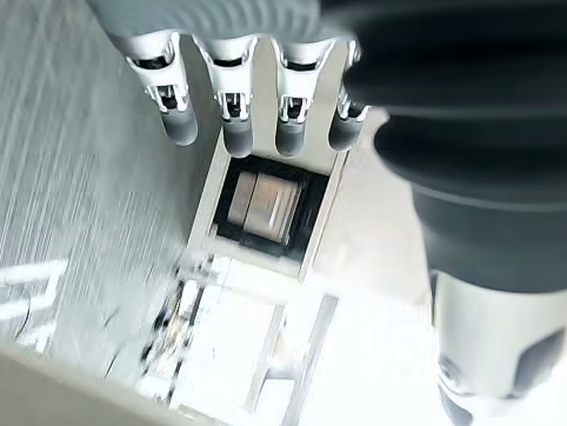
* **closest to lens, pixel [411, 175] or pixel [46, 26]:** pixel [411, 175]
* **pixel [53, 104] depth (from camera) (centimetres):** 86.2
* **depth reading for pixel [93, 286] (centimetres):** 121.0
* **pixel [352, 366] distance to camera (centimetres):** 203.3
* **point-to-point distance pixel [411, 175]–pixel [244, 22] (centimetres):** 5.6
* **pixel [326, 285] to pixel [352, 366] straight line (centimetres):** 59.8
